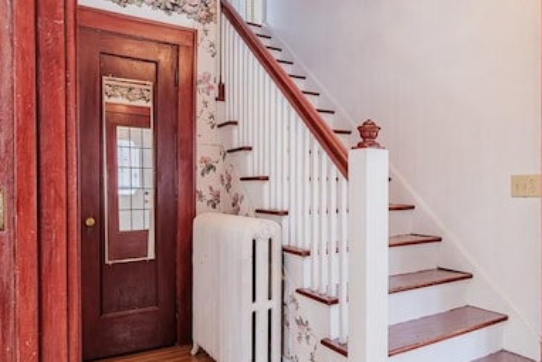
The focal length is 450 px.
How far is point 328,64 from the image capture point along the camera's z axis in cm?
375

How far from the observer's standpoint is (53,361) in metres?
0.89

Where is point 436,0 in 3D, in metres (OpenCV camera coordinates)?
(1.02, -1.11, 2.66)

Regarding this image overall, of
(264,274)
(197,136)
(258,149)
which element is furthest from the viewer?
(197,136)

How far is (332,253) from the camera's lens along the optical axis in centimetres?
206

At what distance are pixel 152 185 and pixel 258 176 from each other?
30.9 inches

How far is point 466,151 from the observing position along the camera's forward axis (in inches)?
97.3

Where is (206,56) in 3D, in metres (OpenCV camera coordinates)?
(-0.43, -0.88, 3.29)

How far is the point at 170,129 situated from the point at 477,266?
2114 millimetres

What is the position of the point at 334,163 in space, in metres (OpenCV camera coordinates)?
(0.29, -0.08, 2.00)

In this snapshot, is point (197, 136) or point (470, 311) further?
point (197, 136)

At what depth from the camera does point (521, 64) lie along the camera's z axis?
7.03 feet

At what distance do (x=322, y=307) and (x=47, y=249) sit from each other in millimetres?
1435

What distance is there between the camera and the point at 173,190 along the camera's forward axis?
3134 mm

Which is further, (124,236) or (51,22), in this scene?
(124,236)

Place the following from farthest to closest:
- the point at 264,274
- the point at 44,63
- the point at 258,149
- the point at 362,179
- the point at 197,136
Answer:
1. the point at 197,136
2. the point at 258,149
3. the point at 264,274
4. the point at 362,179
5. the point at 44,63

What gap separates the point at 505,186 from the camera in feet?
7.34

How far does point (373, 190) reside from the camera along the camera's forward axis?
1.75 metres

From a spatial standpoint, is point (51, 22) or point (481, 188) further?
point (481, 188)

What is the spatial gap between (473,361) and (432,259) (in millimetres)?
660

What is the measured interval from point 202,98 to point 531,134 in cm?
214

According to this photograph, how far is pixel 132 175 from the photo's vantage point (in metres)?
3.05

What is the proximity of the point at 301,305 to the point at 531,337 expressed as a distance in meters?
1.17
